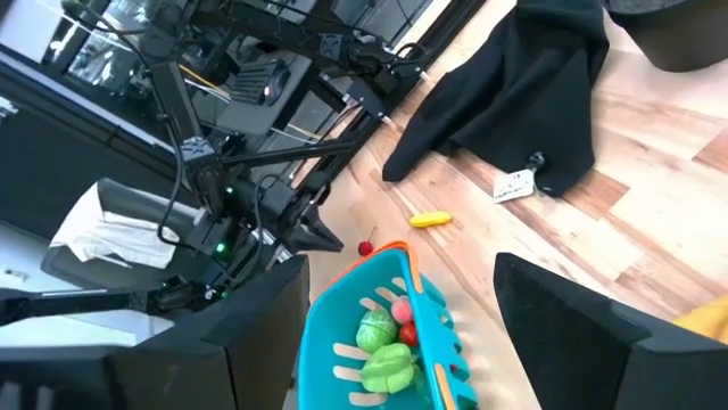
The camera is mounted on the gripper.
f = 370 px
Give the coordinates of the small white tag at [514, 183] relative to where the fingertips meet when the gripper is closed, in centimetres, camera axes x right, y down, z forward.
(16.1, -4.4, 32.8)
